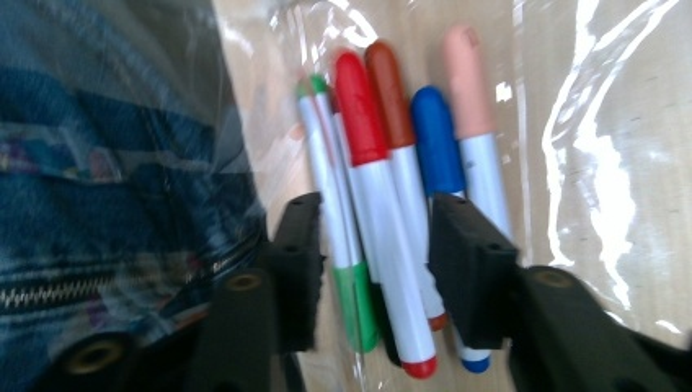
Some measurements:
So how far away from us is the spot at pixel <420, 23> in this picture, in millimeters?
159 millimeters
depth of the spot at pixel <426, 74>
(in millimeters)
162 millimeters
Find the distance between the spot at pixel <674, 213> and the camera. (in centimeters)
15.5 centimeters
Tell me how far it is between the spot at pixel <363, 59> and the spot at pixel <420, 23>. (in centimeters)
3.0 centimeters
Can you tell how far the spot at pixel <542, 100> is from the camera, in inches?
6.2 inches
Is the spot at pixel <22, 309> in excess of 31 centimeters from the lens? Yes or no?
no
